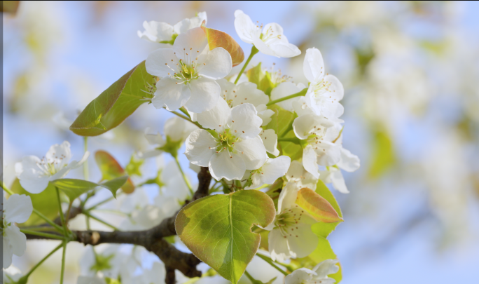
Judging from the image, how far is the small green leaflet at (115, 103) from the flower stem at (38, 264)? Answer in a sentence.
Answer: The distance separating the small green leaflet at (115, 103) and the flower stem at (38, 264) is roughly 0.077 m.
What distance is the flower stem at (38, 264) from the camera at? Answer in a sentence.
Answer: The flower stem at (38, 264) has a depth from the camera of 0.220 m.
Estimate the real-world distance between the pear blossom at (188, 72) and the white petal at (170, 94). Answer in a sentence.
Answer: The actual distance between the pear blossom at (188, 72) and the white petal at (170, 94) is close to 0.012 m.
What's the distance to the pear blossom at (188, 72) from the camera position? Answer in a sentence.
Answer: Seen from the camera, the pear blossom at (188, 72) lies at a depth of 0.198 m.
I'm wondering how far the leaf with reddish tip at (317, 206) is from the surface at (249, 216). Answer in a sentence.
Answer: The direct distance between the surface at (249, 216) and the leaf with reddish tip at (317, 206) works out to 0.028 m.
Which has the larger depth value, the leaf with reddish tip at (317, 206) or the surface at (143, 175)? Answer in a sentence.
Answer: In this photo, of the leaf with reddish tip at (317, 206) and the surface at (143, 175), the more distant one is the surface at (143, 175).
